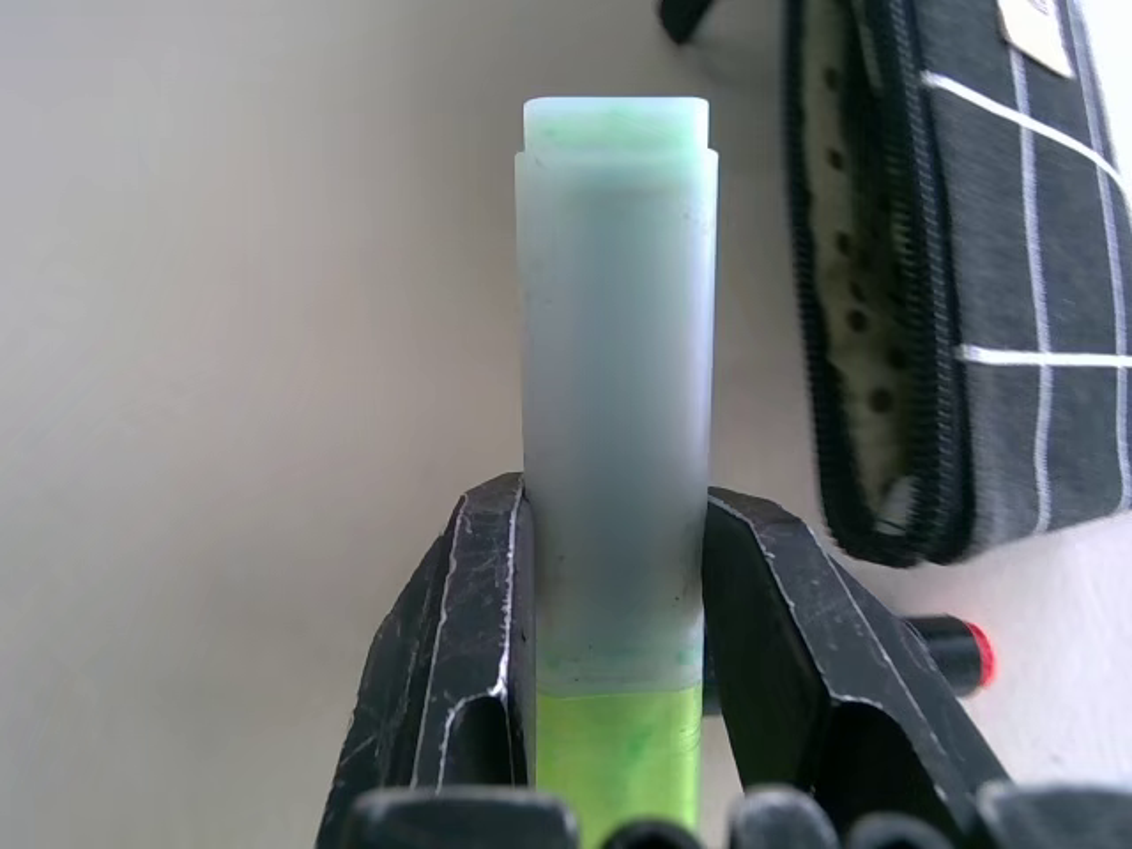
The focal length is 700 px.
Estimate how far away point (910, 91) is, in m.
0.123
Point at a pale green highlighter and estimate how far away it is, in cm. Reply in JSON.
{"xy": [614, 172], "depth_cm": 7.8}
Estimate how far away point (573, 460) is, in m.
0.085
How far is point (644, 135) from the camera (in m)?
0.078
